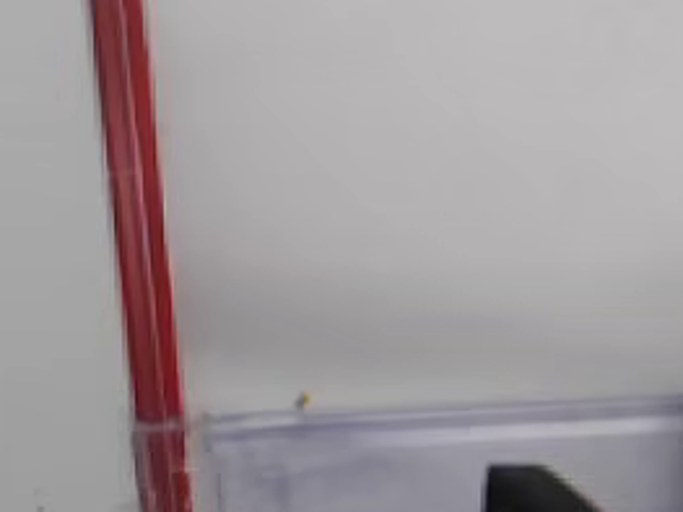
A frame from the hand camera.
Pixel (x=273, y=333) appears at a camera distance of 26.8 cm.
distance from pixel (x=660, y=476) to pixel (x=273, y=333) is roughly 9.0 cm
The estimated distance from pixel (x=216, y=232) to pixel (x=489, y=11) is 6.9 cm.
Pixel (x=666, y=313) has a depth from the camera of 27.1 cm.
